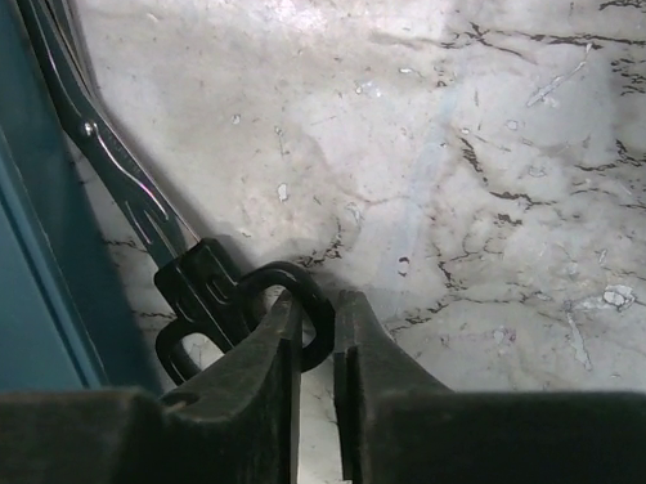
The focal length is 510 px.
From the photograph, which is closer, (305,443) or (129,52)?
(129,52)

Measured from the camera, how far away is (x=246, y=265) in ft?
0.505

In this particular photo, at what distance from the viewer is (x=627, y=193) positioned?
0.130 metres

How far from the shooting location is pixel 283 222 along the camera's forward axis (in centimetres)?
14.8

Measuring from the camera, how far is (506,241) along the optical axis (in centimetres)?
13.9

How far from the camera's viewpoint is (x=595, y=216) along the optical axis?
0.436ft

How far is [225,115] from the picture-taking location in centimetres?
14.1

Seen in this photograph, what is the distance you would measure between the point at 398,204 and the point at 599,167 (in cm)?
5.3

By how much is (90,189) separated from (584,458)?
0.502ft

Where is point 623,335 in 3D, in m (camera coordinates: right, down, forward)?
(0.087, 0.027, 0.142)

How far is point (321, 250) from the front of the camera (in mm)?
149

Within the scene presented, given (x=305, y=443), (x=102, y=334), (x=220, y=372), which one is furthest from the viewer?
(x=305, y=443)

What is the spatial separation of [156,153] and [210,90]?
0.025 meters

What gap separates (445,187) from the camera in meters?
0.137

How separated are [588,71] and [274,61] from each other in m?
0.080

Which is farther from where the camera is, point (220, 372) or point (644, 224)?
point (644, 224)

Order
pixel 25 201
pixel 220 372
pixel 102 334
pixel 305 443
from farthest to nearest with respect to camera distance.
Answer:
1. pixel 305 443
2. pixel 102 334
3. pixel 25 201
4. pixel 220 372

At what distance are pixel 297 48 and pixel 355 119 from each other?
2.4 centimetres

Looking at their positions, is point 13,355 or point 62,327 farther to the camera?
point 13,355

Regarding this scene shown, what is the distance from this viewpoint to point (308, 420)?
168 millimetres

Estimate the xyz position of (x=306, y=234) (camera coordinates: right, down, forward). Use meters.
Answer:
(-0.005, -0.002, 0.148)

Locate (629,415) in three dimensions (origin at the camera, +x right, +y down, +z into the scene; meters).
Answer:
(0.020, 0.012, 0.033)

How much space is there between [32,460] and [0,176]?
112mm
